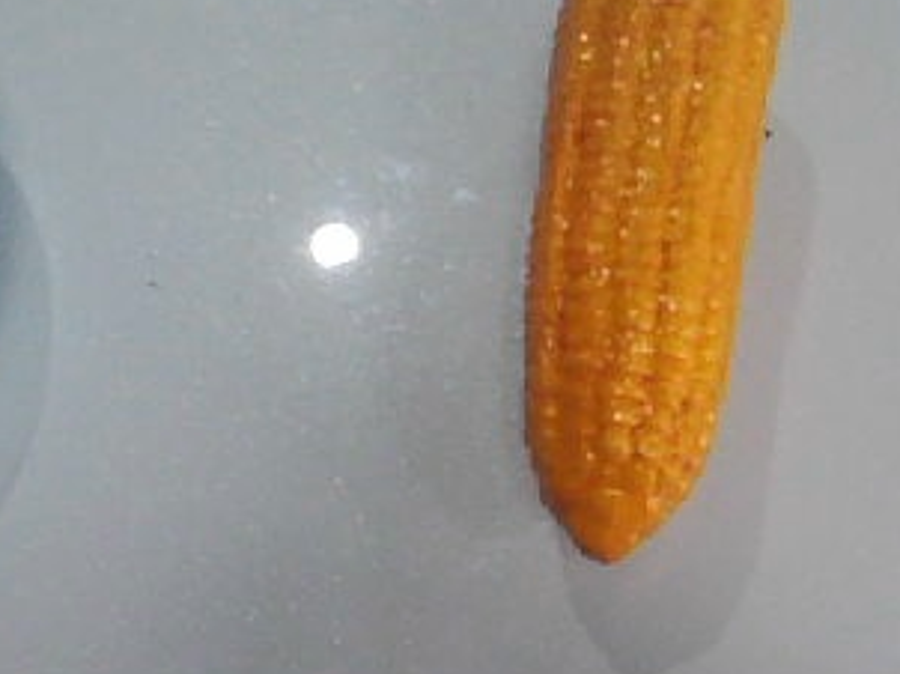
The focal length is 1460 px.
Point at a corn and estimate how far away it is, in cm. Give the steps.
Position in the image: (672, 10)
Edges: (535, 220), (744, 251)
Size in the image = √((744 - 535)² + (251 - 220)²) = 211 px
True size ≈ 4.0 cm
Depth = focal length · true size / size in the image = 1460 · 4.0 / 211 = 27.7 cm
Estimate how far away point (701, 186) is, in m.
0.278
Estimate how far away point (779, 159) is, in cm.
32.3
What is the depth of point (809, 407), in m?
0.301
